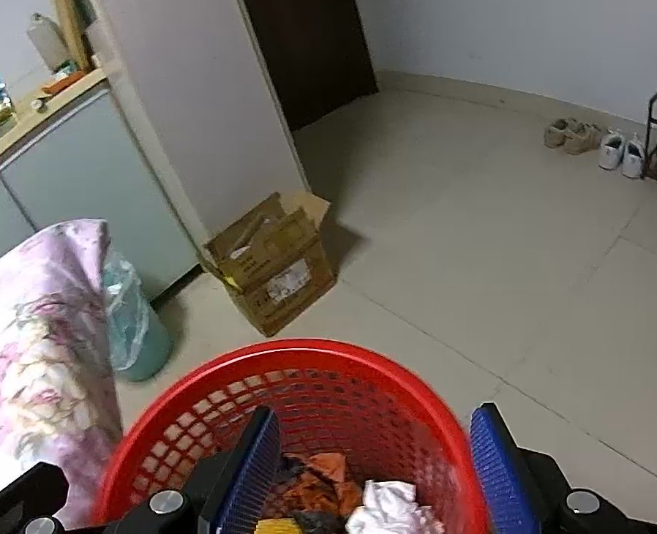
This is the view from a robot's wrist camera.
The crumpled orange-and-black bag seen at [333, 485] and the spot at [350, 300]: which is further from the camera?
spot at [350, 300]
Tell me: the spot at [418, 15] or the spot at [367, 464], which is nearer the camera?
spot at [367, 464]
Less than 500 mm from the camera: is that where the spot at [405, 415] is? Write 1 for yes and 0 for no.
1
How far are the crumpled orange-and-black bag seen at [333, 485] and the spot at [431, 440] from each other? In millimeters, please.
91
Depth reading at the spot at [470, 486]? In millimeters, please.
162
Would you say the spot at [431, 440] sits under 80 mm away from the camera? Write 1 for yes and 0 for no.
0
